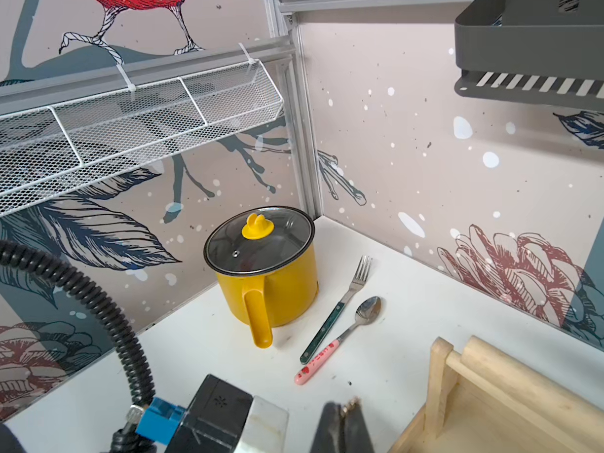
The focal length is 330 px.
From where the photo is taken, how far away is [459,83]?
1.039ft

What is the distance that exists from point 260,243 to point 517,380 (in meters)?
0.388

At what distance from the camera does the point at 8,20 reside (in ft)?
1.436

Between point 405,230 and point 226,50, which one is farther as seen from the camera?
point 405,230

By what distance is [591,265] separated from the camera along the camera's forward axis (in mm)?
410

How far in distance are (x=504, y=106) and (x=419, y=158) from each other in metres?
0.157

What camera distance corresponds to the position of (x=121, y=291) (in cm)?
61.8

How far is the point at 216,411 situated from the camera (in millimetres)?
148

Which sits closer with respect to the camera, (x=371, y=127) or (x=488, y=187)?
(x=488, y=187)

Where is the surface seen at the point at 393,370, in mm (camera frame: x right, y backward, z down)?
(130, -448, 187)

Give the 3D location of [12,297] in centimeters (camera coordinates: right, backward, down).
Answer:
(-40.5, -52.3, 9.5)

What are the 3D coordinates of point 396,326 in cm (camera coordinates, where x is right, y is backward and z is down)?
(15.0, -50.4, 14.6)

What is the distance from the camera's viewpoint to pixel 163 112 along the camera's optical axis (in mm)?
528

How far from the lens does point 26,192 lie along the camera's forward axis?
1.440 feet

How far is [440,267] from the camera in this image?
2.009 feet

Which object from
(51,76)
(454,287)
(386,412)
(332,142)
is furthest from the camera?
(332,142)

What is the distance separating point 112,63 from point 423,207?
530 mm

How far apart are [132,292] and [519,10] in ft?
2.255

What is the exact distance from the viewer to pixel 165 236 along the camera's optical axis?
638 mm

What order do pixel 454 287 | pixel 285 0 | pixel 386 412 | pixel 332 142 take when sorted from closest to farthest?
1. pixel 386 412
2. pixel 454 287
3. pixel 285 0
4. pixel 332 142

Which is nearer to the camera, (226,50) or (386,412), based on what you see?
(386,412)

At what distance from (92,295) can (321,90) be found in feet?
1.925

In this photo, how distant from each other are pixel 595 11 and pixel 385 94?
1.006 feet
